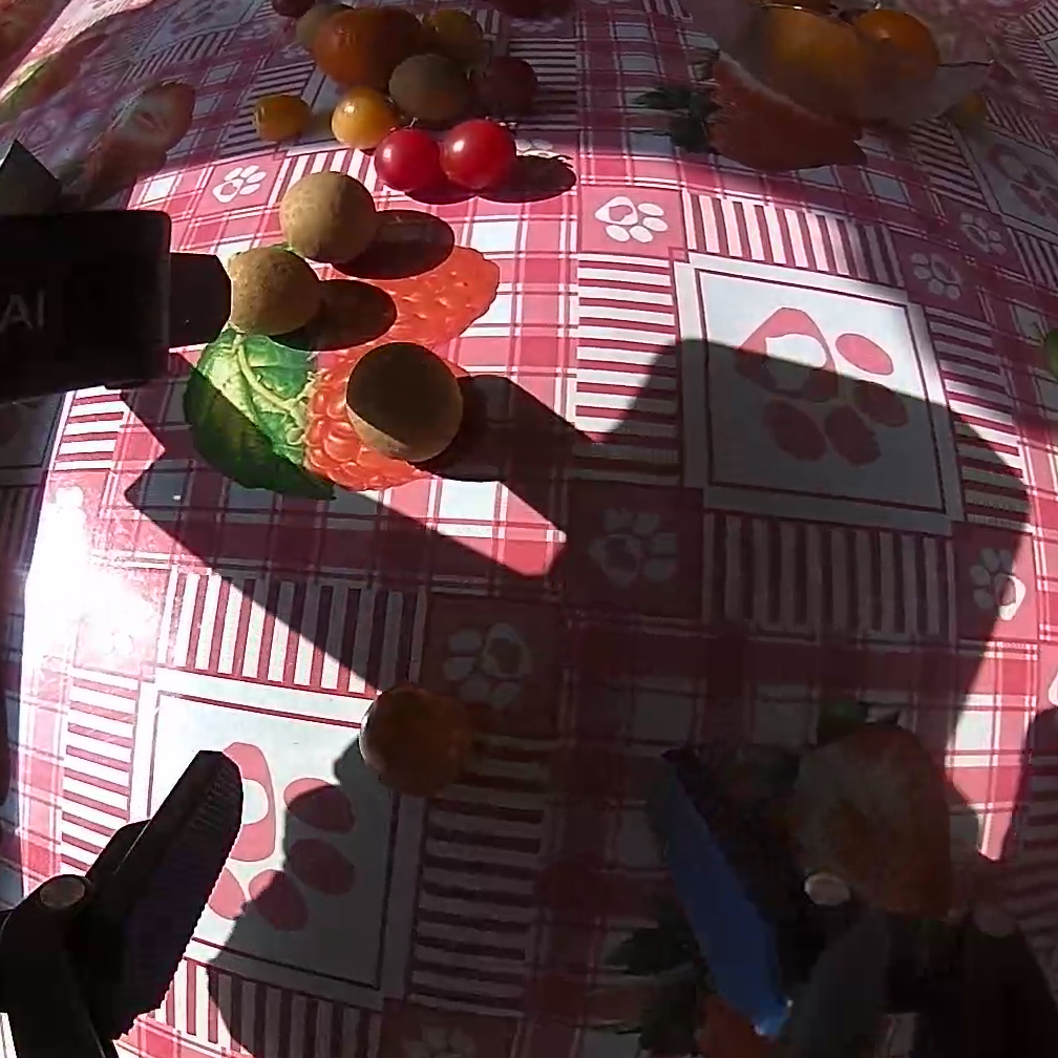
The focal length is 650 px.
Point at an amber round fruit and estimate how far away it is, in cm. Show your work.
Position in the image: (414, 735)
Edge pixels: (364, 719), (464, 762)
Size in pixels = sqrt((464 - 364)^2 + (762 - 719)^2) = 109 px
Real size ≈ 2.1 cm
Distance from the camera = focal length * real size / size in pixels = 650 * 2.1 / 109 = 12.5 cm
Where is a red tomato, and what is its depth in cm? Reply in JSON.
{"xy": [478, 152], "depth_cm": 14.8}
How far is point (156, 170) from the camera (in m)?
0.194
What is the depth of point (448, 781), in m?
0.121
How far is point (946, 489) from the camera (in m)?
0.124
